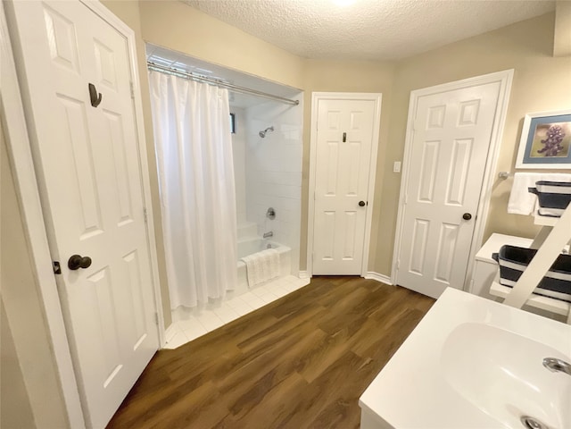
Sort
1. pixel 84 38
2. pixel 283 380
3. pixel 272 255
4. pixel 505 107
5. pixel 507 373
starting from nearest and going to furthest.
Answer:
pixel 507 373 → pixel 84 38 → pixel 283 380 → pixel 505 107 → pixel 272 255

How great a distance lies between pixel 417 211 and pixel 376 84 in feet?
4.51

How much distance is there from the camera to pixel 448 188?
2.14 metres

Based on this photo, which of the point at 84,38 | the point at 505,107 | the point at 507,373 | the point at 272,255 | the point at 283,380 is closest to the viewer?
the point at 507,373

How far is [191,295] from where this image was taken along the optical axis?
199 cm

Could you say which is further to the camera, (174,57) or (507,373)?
(174,57)

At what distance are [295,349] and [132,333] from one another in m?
1.09

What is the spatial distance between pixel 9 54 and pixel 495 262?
257cm

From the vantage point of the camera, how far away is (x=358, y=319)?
6.72ft

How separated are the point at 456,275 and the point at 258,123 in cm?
278

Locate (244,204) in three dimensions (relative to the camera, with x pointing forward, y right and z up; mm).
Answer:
(3461, -625, 155)

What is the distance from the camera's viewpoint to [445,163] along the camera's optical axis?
2127 mm

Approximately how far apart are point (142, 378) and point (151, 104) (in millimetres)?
1812

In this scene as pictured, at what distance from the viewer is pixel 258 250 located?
3.16 meters

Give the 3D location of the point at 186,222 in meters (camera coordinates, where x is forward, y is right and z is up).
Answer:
(1.88, -0.82, -0.07)

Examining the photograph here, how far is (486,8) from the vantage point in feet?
5.09

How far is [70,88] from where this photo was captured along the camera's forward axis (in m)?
0.97

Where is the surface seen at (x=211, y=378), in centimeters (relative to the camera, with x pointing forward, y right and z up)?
(148, -47, -105)

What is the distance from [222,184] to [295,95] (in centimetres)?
129

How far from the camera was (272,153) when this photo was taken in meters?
2.86

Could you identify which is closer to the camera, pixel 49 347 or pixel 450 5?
pixel 49 347

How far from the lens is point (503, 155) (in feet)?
6.07

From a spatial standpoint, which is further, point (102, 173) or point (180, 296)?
point (180, 296)
